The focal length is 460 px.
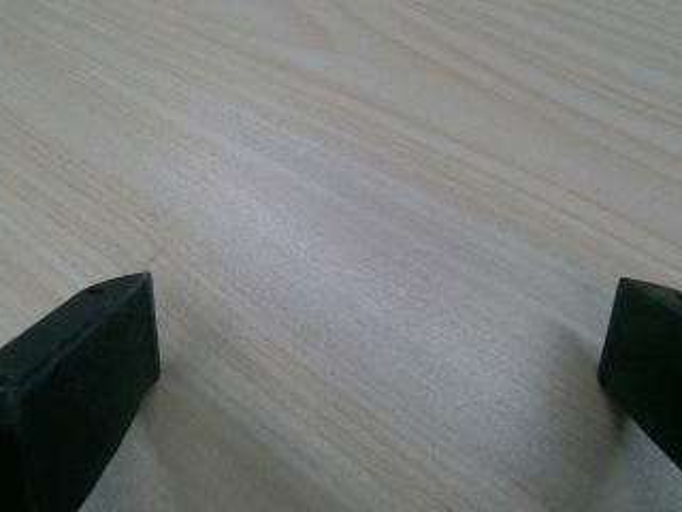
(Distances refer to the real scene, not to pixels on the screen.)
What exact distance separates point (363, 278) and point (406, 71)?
0.069m

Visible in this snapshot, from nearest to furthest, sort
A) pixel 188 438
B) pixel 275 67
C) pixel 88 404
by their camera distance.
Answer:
1. pixel 88 404
2. pixel 188 438
3. pixel 275 67

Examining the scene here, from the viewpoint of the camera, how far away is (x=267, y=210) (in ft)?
0.378

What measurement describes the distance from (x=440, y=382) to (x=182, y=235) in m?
0.068

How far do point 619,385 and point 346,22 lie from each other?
0.127 meters

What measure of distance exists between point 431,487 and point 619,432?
0.040m

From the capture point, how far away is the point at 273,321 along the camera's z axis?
10.2 centimetres

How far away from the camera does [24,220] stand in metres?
0.113

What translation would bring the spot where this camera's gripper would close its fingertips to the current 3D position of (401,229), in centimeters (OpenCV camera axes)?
(0.8, -1.3, 0.1)

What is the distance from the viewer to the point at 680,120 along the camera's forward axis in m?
0.130

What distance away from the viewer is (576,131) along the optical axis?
128mm

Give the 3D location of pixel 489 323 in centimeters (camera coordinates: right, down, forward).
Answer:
(3.3, 1.5, 10.3)

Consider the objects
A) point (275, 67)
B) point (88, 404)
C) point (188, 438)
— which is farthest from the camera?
point (275, 67)

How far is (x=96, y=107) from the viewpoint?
130 mm

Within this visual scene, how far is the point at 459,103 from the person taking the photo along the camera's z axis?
133 mm

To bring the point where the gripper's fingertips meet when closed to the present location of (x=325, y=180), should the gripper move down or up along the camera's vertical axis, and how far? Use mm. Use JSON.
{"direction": "up", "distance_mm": 26}

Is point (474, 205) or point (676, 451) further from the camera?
point (474, 205)

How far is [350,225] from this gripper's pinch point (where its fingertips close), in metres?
0.015

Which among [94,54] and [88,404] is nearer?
[88,404]

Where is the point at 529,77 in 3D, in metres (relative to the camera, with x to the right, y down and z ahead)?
(0.056, -0.053, 0.138)

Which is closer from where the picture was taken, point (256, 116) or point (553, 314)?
point (553, 314)

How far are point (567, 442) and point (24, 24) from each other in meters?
0.192

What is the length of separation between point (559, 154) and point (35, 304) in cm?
13.5

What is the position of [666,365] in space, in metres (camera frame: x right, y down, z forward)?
(0.049, 0.017, 0.071)

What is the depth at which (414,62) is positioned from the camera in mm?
140

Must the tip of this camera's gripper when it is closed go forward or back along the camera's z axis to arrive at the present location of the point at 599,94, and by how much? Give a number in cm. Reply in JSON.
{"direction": "forward", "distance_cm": 2.2}

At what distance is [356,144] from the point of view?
125 millimetres
